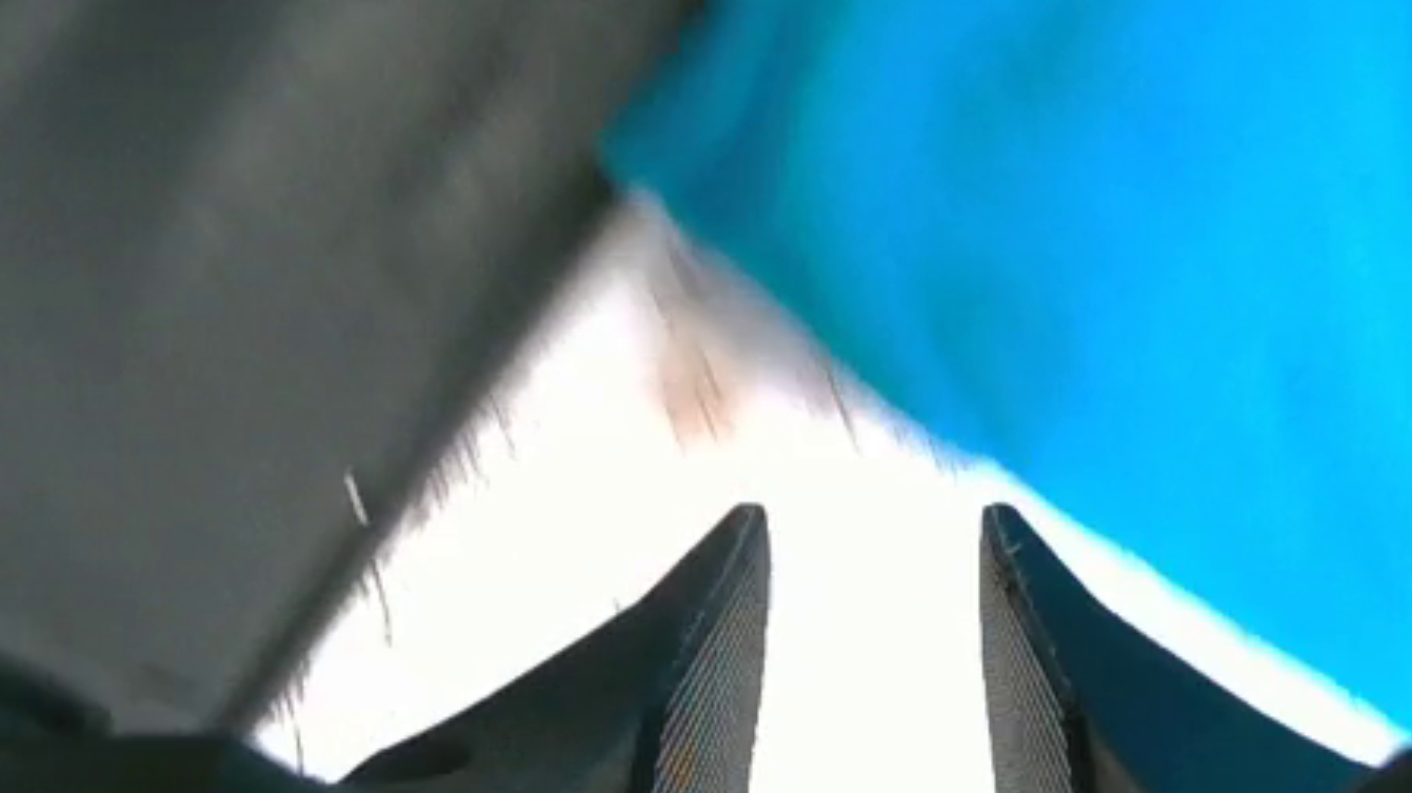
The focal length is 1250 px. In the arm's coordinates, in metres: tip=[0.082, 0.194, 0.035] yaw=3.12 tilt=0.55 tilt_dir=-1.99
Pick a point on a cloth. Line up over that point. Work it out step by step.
Cloth: pixel (1284, 58)
Where the gripper would land: (827, 439)
Offset right in the picture: about 0.060 m
Offset up in the picture: about 0.051 m
Picture right, in the arm's axes = (cos(yaw), sin(yaw)) = (cos(3.12), sin(3.12)) = (-1.000, 0.022)
Picture up, in the arm's axes = (-sin(yaw), cos(yaw)) = (-0.022, -1.000)
Move = offset right * picture right + offset up * picture up = 0.060 * (-1.000, 0.022) + 0.051 * (-0.022, -1.000) = (-0.061, -0.050) m
New position = tip + move = (0.082, 0.194) + (-0.061, -0.050) = (0.021, 0.144) m
Distance to move = sqrt((-0.061)^2 + (-0.050)^2) = 0.079 m
Lined up already (within 0.02 m)? 0.079 >= 0.02, so no
